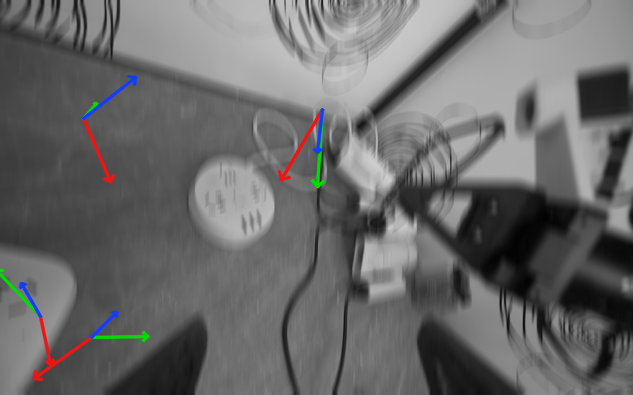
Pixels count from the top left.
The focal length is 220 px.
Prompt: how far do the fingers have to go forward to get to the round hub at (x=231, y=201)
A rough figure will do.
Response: 191 mm from the fingertips.

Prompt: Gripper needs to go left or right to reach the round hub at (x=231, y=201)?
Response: Easy: left.

